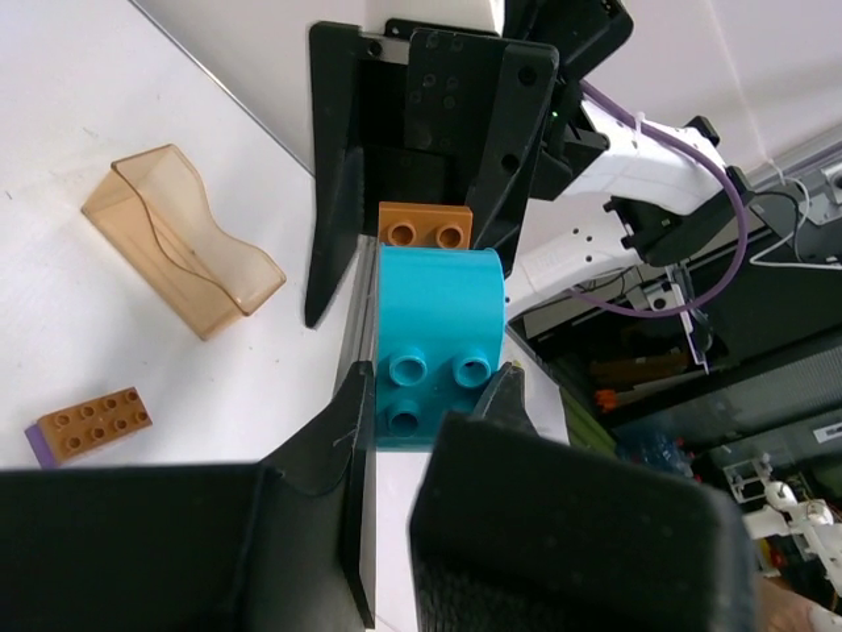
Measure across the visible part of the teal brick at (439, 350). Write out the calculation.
True size ≈ 3.1 cm
Opposite edges: (377, 348), (502, 353)
Size in pixels = sqrt((502 - 377)^2 + (353 - 348)^2) = 125 px
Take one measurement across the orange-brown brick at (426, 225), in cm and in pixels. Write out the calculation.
True size ≈ 3.1 cm
Opposite edges: (379, 223), (471, 228)
Size in pixels = sqrt((471 - 379)^2 + (228 - 223)^2) = 92 px
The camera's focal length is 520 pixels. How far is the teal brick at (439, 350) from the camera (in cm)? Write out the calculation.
Depth = focal length * true size / size in pixels = 520 * 3.1 / 125 = 12.9 cm
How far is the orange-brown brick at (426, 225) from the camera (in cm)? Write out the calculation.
Depth = focal length * true size / size in pixels = 520 * 3.1 / 92 = 17.5 cm
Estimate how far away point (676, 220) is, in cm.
50.0
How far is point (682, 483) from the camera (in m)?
0.03
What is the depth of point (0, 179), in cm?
39.4
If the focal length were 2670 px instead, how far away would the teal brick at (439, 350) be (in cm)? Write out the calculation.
Depth = focal length * true size / size in pixels = 2670 * 3.1 / 125 = 66.2 cm
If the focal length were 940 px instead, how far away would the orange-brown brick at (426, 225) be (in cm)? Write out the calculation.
Depth = focal length * true size / size in pixels = 940 * 3.1 / 92 = 31.7 cm
